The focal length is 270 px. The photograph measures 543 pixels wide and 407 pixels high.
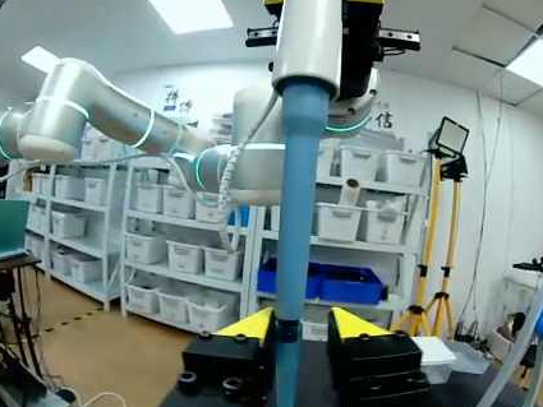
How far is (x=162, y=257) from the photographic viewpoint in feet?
7.36

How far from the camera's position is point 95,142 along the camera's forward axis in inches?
88.24

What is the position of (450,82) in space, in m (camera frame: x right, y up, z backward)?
(1.775, 1.278, -2.104)

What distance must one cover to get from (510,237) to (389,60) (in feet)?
7.14

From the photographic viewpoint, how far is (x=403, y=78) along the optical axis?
2.23 m

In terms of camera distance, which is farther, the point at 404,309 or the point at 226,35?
the point at 226,35

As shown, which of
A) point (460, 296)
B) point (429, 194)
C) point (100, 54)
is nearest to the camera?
point (429, 194)

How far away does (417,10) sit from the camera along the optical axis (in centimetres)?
135.9

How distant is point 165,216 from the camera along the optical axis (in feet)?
6.58

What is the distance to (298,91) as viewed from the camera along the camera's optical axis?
8.4cm

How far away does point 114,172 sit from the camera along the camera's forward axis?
2105 mm

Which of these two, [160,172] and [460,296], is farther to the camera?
[160,172]

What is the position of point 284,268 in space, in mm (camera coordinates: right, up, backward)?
(4, -22, -89)

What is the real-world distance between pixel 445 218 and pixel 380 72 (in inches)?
61.10

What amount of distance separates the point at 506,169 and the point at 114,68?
15.520 ft

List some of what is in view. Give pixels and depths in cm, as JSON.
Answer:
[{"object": "pipette", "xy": [312, 23], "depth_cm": 8.1}]

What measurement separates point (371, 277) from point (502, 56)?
2.25 meters

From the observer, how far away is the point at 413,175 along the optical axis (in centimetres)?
169.3
